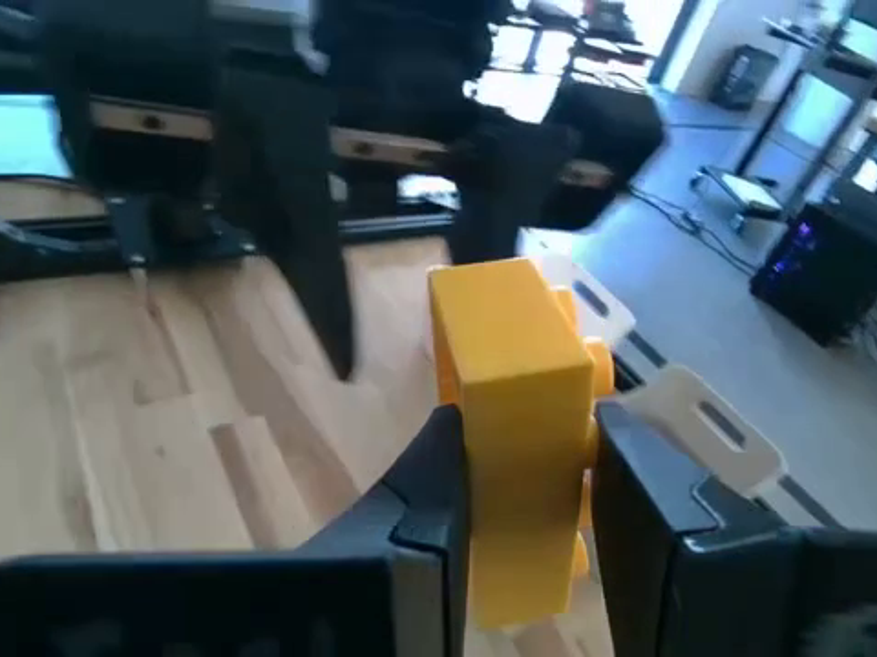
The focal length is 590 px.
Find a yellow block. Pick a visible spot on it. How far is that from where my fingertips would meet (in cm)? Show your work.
Where the fingertips would meet: pixel (522, 430), depth ≈ 10.9 cm
Yellow block: pixel (514, 364), depth ≈ 9.0 cm
Forward = object depth − fingertip depth = 9.0 − 10.9 = -1.9 cm
Right of the fingertips ≈ -0.3 cm
Down from the fingertips ≈ -1.3 cm
Distance = √(forward² + right² + down²) = √((-1.9)² + (-0.3)² + (-1.3)²) = 2.3 cm
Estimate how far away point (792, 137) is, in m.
3.93
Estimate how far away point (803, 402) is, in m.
2.37
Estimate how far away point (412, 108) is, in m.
0.19
